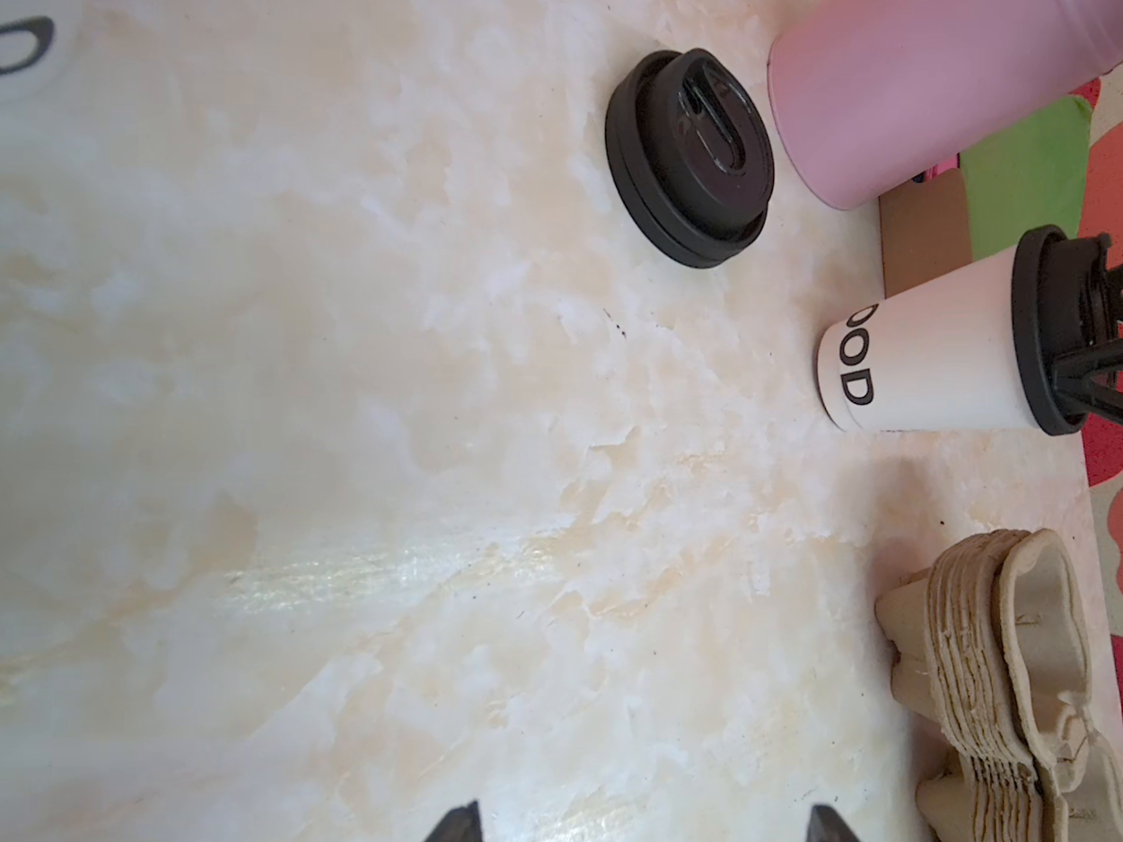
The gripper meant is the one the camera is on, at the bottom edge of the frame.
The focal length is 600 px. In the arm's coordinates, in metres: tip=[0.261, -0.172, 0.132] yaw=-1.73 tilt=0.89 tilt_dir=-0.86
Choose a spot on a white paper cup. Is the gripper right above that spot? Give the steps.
White paper cup: pixel (930, 363)
Going straight down, the gripper lands at: (401, 719)
Gap right in the image ≈ 0.208 m
Gap up in the image ≈ 0.136 m
Image right, in the arm's axes = (cos(yaw), sin(yaw)) = (cos(-1.73), sin(-1.73)) = (-0.159, -0.987)
Image up, in the arm's axes = (-sin(yaw), cos(yaw)) = (0.987, -0.159)
Move = gap right × image right + gap up × image up = 0.208 × (-0.159, -0.987) + 0.136 × (0.987, -0.159) = (0.101, -0.227) m
Target = tip + move = (0.261, -0.172) + (0.101, -0.227) = (0.362, -0.399) m
Distance to move = √(0.101² + (-0.227)²) = 0.248 m
Lined up (within 0.02 m)? 0.248 ≥ 0.02, so no
